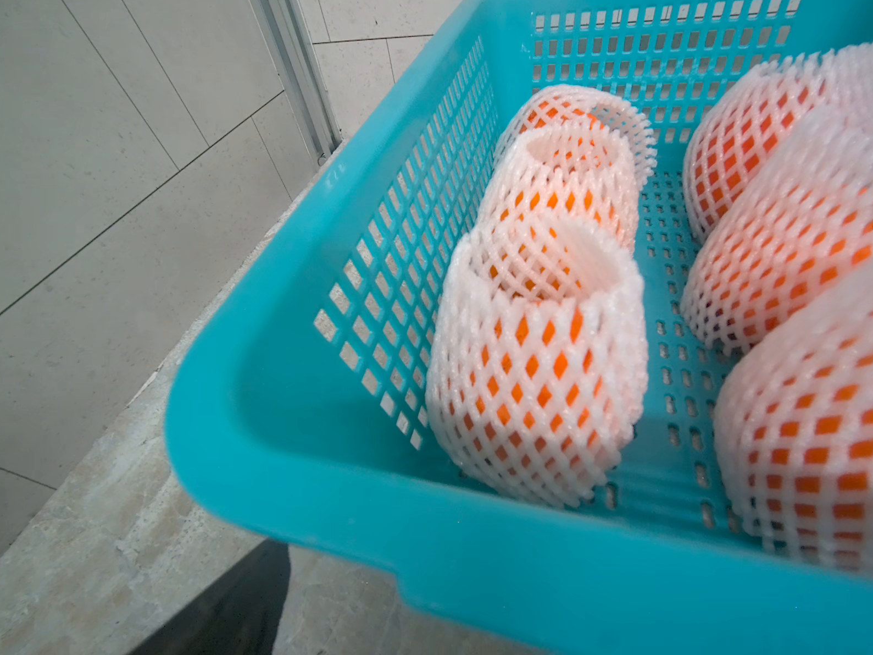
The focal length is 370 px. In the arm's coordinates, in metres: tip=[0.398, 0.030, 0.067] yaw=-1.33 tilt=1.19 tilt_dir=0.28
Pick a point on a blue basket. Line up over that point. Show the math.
Blue basket: at (675, 576)
Going straight down, the gripper lands at: (464, 550)
Gap right in the picture ≈ 0.031 m
Gap up in the picture ≈ -0.016 m
Picture right, in the arm's axes = (cos(yaw), sin(yaw)) = (cos(-1.33), sin(-1.33)) = (0.238, -0.971)
Picture up, in the arm's axes = (-sin(yaw), cos(yaw)) = (0.971, 0.238)
Move = gap right × picture right + gap up × picture up = 0.031 × (0.238, -0.971) + (-0.016) × (0.971, 0.238) = (-0.008, -0.034) m
New position = tip + move = (0.398, 0.030) + (-0.008, -0.034) = (0.390, -0.004) m
Length of the move = √((-0.008)² + (-0.034)²) = 0.035 m
Lined up to begin with (within 0.02 m)? 0.035 ≥ 0.02, so no
